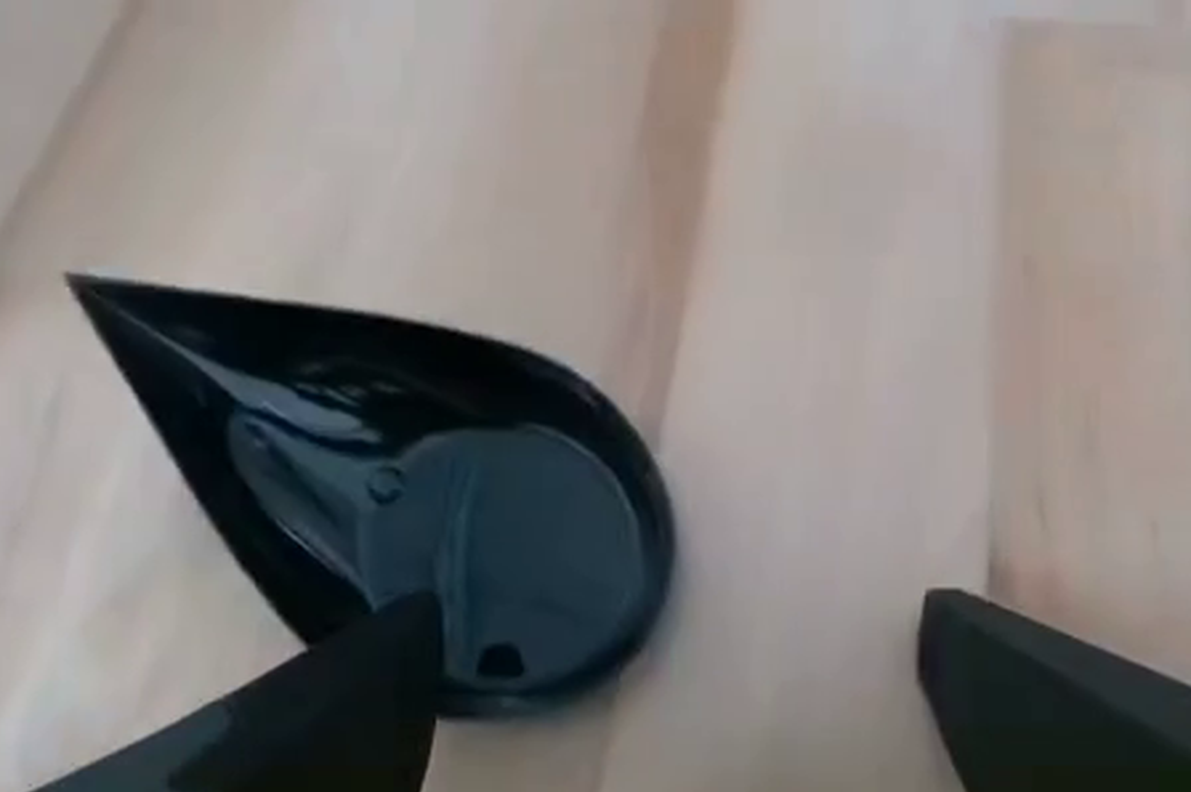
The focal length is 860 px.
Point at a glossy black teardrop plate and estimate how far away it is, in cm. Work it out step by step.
Location: (408, 461)
Edges: (280, 614), (425, 324)
Apparent size = sqrt((425 - 280)**2 + (614 - 324)**2) = 324 px
Real size ~ 4.4 cm
Distance from the camera = focal length * real size / apparent size = 860 * 4.4 / 324 = 11.7 cm
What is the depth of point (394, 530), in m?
0.11
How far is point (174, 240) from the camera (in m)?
0.16
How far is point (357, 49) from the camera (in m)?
0.17
